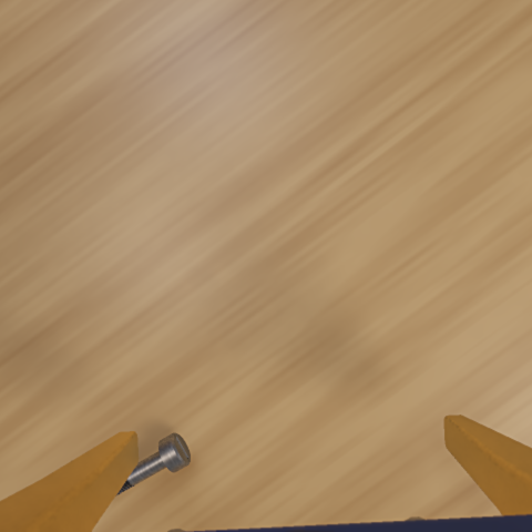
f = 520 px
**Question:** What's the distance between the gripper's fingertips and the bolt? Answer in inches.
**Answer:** 1.8 in

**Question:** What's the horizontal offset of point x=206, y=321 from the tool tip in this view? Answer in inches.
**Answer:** left by 1.1 in

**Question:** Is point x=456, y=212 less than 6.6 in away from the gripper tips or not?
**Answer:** yes

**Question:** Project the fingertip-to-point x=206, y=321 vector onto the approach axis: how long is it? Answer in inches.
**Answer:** 1.2 in

